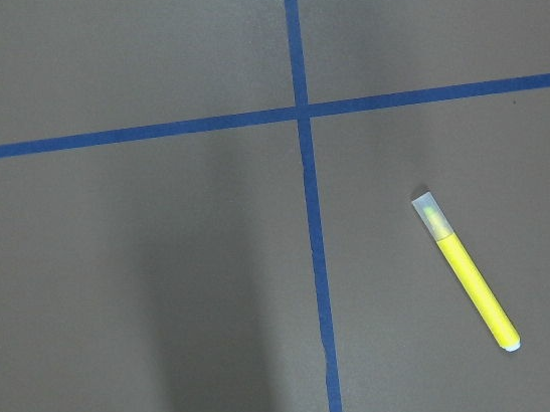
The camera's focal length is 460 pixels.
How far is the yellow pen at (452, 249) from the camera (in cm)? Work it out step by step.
Physical size ≈ 13.5 cm
Edges: (419, 195), (515, 349)
Size in pixels = √((515 − 419)² + (349 − 195)²) = 181 px
Distance from the camera = focal length × physical size / size in pixels = 460 × 13.5 / 181 = 34.3 cm
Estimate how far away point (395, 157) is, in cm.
35.7
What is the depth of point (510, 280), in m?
0.356
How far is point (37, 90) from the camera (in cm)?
36.9
